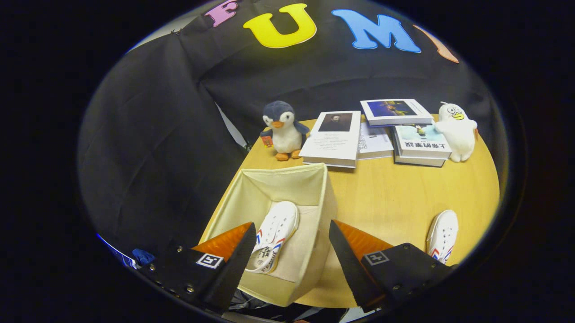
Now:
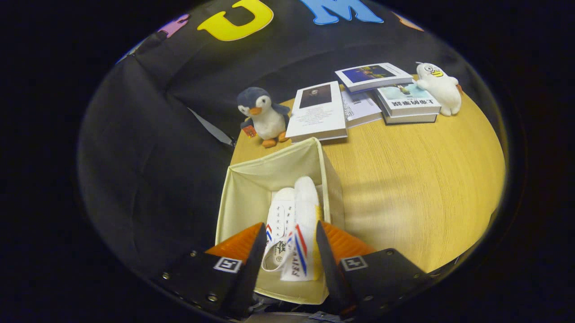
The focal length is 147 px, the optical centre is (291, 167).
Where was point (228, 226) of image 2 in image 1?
[222, 225]
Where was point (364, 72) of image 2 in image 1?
[387, 107]
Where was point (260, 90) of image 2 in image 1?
[287, 106]
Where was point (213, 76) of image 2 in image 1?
[247, 78]
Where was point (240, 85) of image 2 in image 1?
[270, 93]
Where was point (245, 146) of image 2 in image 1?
[258, 154]
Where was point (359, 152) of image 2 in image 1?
[362, 184]
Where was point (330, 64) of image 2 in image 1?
[359, 91]
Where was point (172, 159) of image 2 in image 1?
[185, 147]
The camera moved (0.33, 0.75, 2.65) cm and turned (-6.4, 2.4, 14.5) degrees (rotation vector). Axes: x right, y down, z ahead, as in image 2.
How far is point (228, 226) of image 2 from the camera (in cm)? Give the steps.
In image 1: (222, 225)
Lens distortion: too large to triangulate
Estimated depth ≈ 24.7 cm
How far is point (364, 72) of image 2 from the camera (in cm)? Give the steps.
In image 1: (387, 107)
Lens distortion: too large to triangulate
Estimated depth ≈ 35.9 cm
